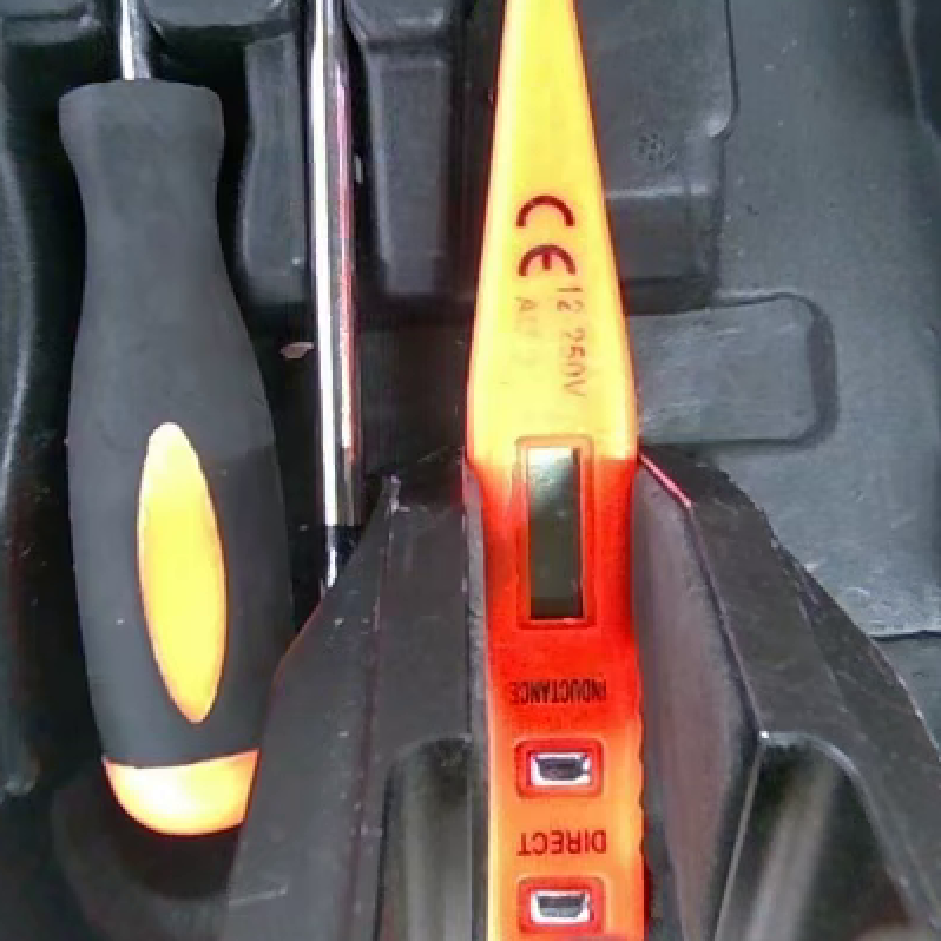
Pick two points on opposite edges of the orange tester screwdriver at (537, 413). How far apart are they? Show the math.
Actual size ≈ 1.6 cm
Edge pixels: (467, 414), (635, 412)
Apparent size = √((635 − 467)² + (414 − 412)²) = 168 px
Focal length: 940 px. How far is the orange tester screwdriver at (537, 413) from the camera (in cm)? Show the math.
Distance from the camera = focal length × actual size / apparent size = 940 × 1.6 / 168 = 9.0 cm
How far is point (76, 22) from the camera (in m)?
0.101
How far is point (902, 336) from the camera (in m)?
0.117
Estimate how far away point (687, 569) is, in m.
0.073
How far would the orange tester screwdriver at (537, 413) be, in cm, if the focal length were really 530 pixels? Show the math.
Distance from the camera = focal length × actual size / apparent size = 530 × 1.6 / 168 = 5.0 cm
